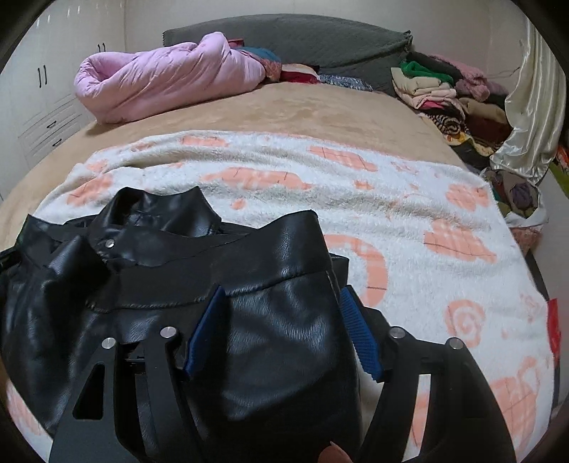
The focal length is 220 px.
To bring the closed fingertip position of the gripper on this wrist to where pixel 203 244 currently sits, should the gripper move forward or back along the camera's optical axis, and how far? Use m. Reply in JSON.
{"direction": "forward", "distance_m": 0.054}

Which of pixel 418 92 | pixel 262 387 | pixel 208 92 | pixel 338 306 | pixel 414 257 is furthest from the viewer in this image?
pixel 418 92

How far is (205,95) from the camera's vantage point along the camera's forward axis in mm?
733

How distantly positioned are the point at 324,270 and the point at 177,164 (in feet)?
1.103

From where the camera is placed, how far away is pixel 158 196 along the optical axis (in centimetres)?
27.7

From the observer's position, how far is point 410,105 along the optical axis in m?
1.026

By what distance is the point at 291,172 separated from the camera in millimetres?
328

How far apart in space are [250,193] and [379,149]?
0.338 meters

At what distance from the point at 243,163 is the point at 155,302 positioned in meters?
0.271

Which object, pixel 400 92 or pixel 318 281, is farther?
pixel 400 92

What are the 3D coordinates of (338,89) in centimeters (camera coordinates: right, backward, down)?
(33.1, -106.8, -86.2)

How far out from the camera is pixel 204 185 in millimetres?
296

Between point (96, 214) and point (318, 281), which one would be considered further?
point (96, 214)

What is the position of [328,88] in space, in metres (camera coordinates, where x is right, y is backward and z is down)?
(0.270, -1.067, -0.865)

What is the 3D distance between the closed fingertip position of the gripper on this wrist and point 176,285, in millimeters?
85

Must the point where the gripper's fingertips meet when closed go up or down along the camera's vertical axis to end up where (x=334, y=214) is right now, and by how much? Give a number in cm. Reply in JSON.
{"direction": "up", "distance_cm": 6.0}

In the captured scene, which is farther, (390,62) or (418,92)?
(390,62)

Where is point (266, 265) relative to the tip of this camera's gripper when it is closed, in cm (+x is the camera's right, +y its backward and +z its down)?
(-1.1, -0.5, -1.7)

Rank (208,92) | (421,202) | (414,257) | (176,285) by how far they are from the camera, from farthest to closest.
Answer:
(208,92) → (421,202) → (414,257) → (176,285)

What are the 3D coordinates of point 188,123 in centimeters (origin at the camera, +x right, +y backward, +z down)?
(-27.9, -54.1, -32.7)

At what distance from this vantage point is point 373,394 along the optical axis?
12.7 centimetres

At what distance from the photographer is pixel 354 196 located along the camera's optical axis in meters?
0.286

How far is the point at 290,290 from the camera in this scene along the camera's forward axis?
0.122m

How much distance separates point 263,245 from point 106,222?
0.223m

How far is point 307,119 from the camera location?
56.4cm

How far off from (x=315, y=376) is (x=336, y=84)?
163.0cm

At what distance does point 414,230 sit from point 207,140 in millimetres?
394
